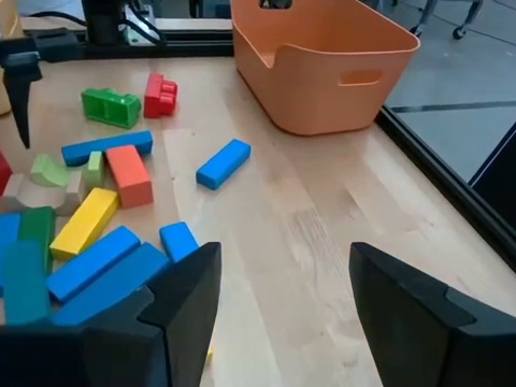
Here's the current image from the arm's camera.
Query: The arm must reach the blue block located at (215,171), starting from the green block located at (111,108); which direction across the image is that, left or right?
Result: right
Query: If a robot sorting these two by position mixed up its rule and ordered them right-to-left instead of left-to-right, which comes first, the blue block located at (215,171) or the green block located at (111,108)?
Result: the blue block
